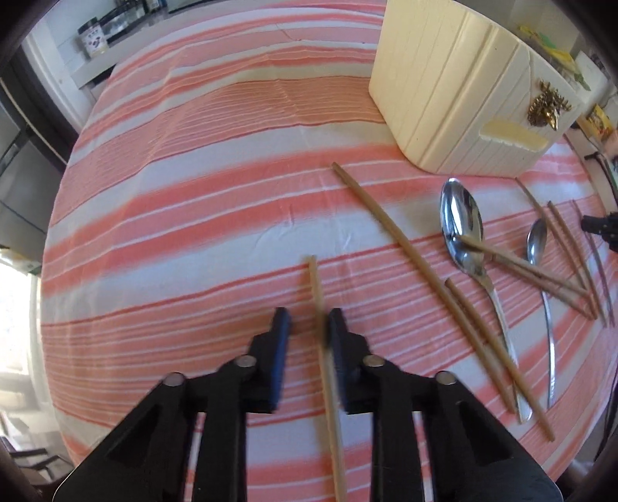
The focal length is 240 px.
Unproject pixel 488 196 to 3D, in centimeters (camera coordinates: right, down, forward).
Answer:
(15.3, -5.0, 15.4)

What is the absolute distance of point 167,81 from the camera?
0.203m

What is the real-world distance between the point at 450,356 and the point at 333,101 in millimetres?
217

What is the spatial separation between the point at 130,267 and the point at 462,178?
25.9cm

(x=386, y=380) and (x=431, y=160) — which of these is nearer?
(x=386, y=380)

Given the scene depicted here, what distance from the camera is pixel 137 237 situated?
0.136m

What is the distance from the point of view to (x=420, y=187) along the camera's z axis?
0.152m

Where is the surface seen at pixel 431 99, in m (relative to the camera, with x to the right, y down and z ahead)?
(0.077, -0.096, 0.109)

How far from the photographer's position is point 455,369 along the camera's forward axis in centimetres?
11.4

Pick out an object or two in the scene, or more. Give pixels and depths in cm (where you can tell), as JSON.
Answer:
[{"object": "loose chopsticks", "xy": [418, 258], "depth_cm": 13.3}, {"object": "small brass ornament", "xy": [546, 105]}, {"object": "large spoon", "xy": [463, 231], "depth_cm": 12.8}, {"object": "small spoon", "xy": [537, 243]}]

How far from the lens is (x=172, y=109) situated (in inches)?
7.05

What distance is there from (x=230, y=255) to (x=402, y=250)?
103 mm

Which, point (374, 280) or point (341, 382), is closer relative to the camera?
point (341, 382)

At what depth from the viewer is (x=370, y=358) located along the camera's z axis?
3.10 inches

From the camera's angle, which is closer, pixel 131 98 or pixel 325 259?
pixel 325 259

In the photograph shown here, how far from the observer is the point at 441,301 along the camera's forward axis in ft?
0.420

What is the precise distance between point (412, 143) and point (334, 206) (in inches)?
3.10

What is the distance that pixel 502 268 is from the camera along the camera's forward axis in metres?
0.135
